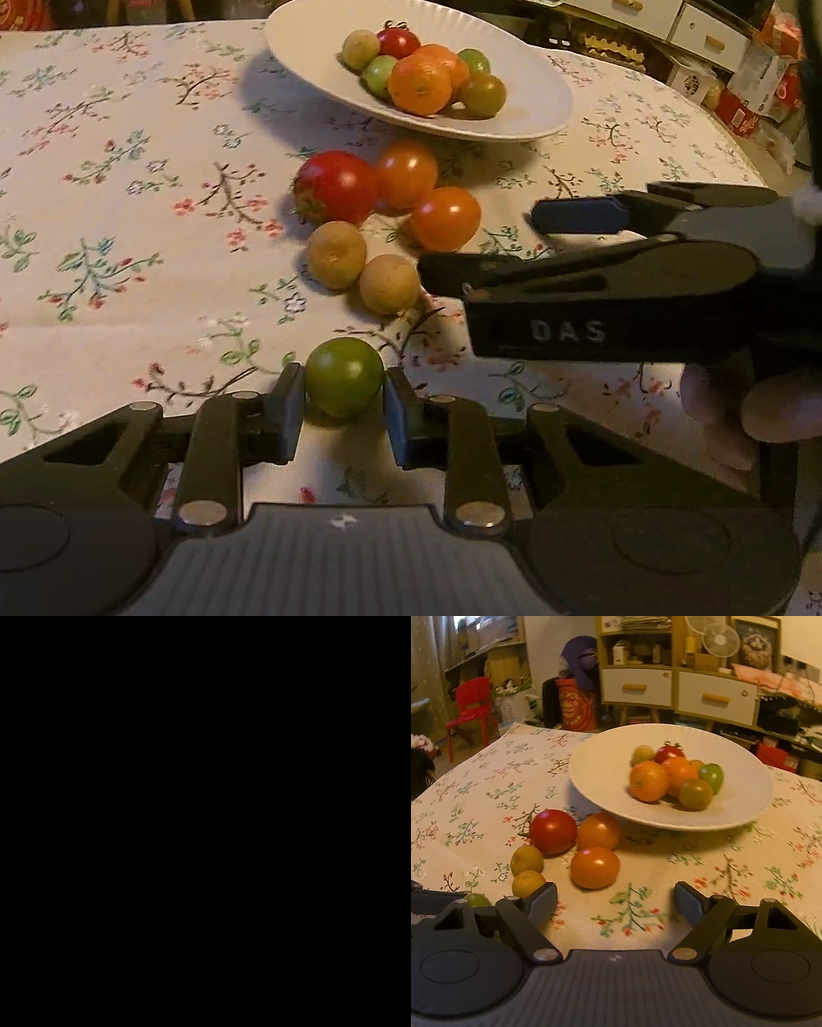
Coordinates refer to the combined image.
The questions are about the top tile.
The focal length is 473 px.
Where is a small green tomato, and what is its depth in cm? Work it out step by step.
Pixel: (345, 377)
Endpoints: (345, 337), (345, 422)
Size in the image = 422 - 337 = 85 px
Real size ≈ 2.8 cm
Distance from the camera = focal length × real size / size in the image = 473 × 2.8 / 85 = 15.6 cm
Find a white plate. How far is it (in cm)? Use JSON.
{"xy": [515, 121], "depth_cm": 26.1}
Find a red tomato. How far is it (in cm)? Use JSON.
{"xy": [337, 188], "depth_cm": 20.0}
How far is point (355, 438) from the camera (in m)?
0.16
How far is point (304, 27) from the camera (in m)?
0.29
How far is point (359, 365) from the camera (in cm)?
14.4
